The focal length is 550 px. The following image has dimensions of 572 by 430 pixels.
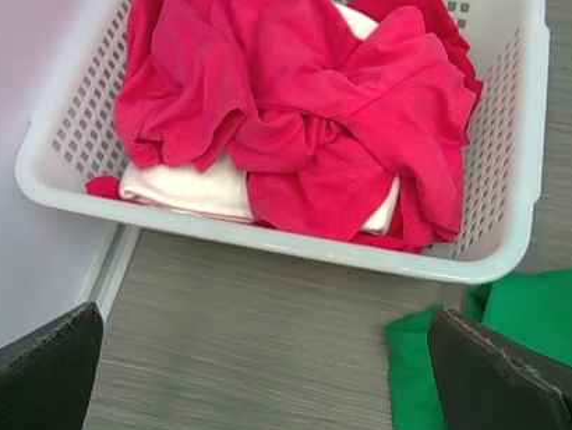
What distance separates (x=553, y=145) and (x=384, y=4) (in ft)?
0.61

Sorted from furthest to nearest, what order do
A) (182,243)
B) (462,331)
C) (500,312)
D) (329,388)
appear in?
(182,243) > (329,388) > (500,312) > (462,331)

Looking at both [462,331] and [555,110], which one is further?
[555,110]

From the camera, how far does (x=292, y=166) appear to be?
15.28 inches

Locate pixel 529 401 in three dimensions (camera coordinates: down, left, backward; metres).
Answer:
(0.031, -0.041, -0.090)

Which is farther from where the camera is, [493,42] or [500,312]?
[493,42]

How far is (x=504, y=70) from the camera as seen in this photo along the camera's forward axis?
0.42m

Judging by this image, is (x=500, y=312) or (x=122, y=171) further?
(x=122, y=171)

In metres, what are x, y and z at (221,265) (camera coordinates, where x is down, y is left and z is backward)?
(0.042, 0.053, -0.449)

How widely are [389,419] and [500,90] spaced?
0.26 m

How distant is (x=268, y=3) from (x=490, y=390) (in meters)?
0.39

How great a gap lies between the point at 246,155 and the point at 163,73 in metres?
0.12

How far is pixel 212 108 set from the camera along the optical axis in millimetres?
400

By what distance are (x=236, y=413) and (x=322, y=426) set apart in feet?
0.21

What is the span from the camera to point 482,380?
0.11m

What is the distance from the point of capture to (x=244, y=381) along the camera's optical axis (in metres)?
0.40

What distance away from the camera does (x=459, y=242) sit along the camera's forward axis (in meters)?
0.40

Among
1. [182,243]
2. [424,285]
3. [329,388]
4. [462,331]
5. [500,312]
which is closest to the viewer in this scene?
[462,331]

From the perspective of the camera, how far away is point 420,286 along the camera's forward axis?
0.42 metres

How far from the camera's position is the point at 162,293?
443mm

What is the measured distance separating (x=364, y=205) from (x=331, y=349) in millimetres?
111

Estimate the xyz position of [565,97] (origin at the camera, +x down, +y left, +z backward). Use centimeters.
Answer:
(-10.4, -24.7, -48.9)

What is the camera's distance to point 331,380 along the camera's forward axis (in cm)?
39.6
